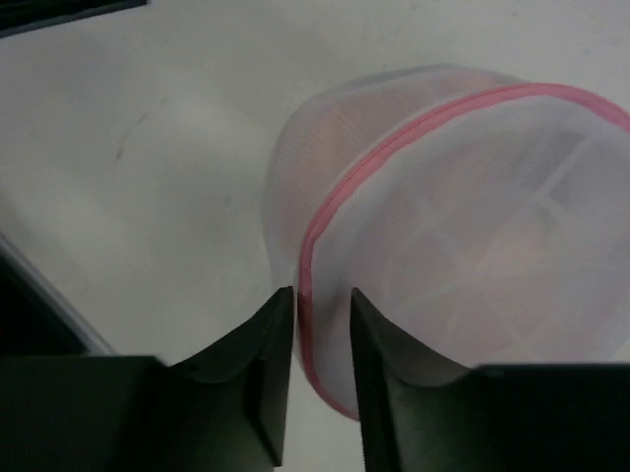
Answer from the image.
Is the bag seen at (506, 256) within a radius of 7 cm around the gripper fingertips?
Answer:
no
